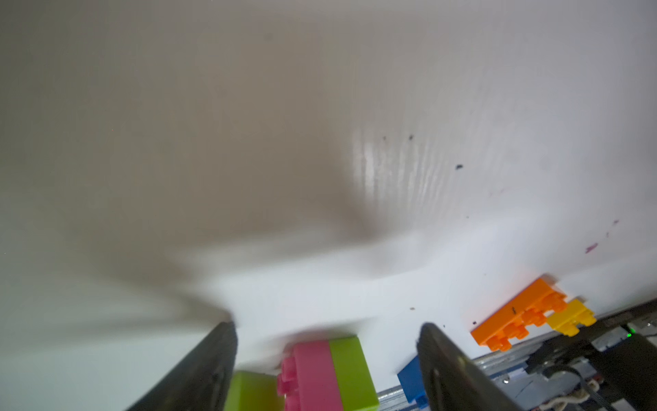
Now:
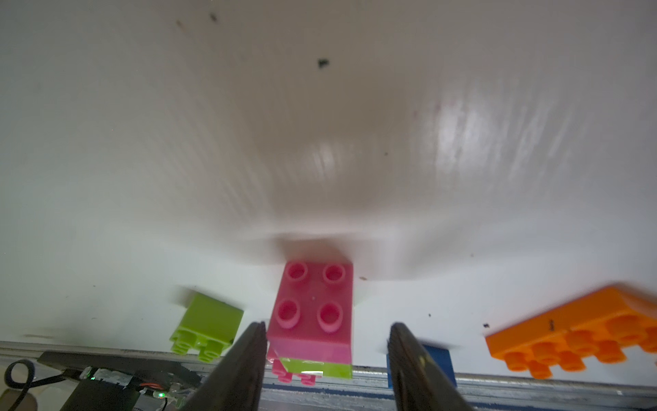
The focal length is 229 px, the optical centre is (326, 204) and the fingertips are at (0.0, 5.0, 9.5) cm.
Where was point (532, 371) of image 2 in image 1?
[504, 346]
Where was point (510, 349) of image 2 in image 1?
[491, 335]
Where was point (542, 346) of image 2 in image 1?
[509, 326]
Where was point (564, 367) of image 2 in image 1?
[519, 337]
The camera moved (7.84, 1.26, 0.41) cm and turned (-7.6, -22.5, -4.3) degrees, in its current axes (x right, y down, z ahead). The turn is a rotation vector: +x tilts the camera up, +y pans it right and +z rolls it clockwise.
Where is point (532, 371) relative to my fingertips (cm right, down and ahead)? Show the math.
Same point in image 1: (504, 346)
Lens distortion: small
Without the rotation = (504, 346) rotated by (7.6, 22.5, 4.3) degrees = (671, 389)
Disparity in x = 671 − 532 = 139 px
Pixels from centre = 671 − 326 = 345 px
Depth = (focal length × move right − pixels from centre × move ahead) ÷ disparity = (229 × 7.84 − 345 × 0.41) ÷ 139 = (1795.36 − 141.45) ÷ 139 = 1653.91 ÷ 139 = 11.9 cm
Right of the camera ≈ 10.8 cm
Down from the camera ≈ 8.1 cm
Offset = (right, down, depth) − fingertips = (10.8, 8.1, 11.9) − (0.0, 5.0, 9.5) = (10.8, 3.1, 2.4) cm
Between the fingers? no
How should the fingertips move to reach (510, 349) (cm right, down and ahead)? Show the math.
Same point in image 1: (491, 335)
Lens distortion: small
Without the rotation = (491, 335) rotated by (7.6, 22.5, 4.3) degrees = (649, 369)
Disparity in x = 649 − 510 = 139 px
Pixels from centre = 649 − 326 = 323 px
Depth = (focal length × move right − pixels from centre × move ahead) ÷ disparity = (229 × 7.84 − 323 × 0.41) ÷ 139 = (1795.36 − 132.43) ÷ 139 = 1662.93 ÷ 139 = 12.0 cm
Right of the camera ≈ 9.7 cm
Down from the camera ≈ 7.1 cm
Offset = (right, down, depth) − fingertips = (9.7, 7.1, 12.0) − (0.0, 5.0, 9.5) = (9.7, 2.1, 2.5) cm
Between the fingers? no
